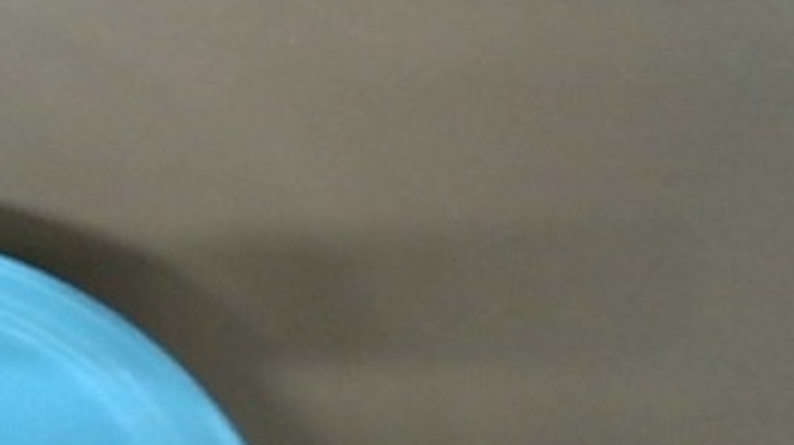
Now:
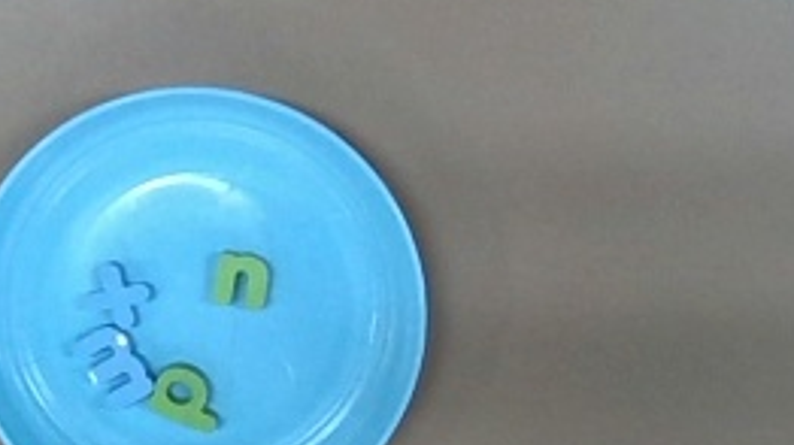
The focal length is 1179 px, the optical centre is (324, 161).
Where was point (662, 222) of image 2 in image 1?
[726, 403]
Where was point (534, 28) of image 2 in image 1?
[511, 61]
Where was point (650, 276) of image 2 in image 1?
out of view
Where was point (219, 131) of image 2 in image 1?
out of view
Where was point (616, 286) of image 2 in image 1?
out of view
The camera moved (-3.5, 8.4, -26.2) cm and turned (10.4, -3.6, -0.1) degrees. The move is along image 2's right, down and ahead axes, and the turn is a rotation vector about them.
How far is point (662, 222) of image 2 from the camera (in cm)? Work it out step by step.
Match in image 1: (726, 403)
Lens distortion: small
With the camera's turn undone = (726, 403) rotated by (-10.4, 3.6, 0.1) degrees = (836, 648)
Disparity in y = 648 - 222 = 426 px
Pixels from centre = 648 - 161 = 487 px
Depth = (focal length × move down - pixels from centre × move ahead) / disparity = (1179 × 8.4 - 487 × (-26.2)) / 426 = (9903.6 - (-12759.4)) / 426 = 22663 / 426 = 53.2 cm
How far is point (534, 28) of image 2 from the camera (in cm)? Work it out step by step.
Match in image 1: (511, 61)
Lens distortion: small
With the camera's turn undone = (511, 61) rotated by (-10.4, 3.6, 0.1) degrees = (588, 276)
Disparity in y = 276 - 28 = 248 px
Pixels from centre = 276 - 161 = 115 px
Depth = (focal length × move down - pixels from centre × move ahead) / disparity = (1179 × 8.4 - 115 × (-26.2)) / 248 = (9903.6 - (-3013)) / 248 = 12916.6 / 248 = 52.1 cm
